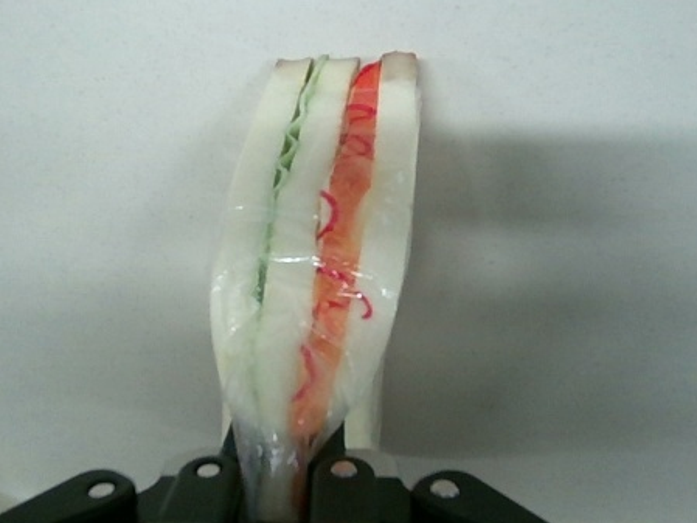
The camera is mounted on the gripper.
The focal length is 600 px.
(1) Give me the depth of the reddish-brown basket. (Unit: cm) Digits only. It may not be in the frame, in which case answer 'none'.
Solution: none
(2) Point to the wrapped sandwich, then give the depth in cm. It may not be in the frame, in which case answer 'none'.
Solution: (312, 270), 13.9 centimeters
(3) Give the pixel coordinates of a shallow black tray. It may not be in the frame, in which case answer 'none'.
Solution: none
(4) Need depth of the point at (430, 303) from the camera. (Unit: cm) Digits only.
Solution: 22.4
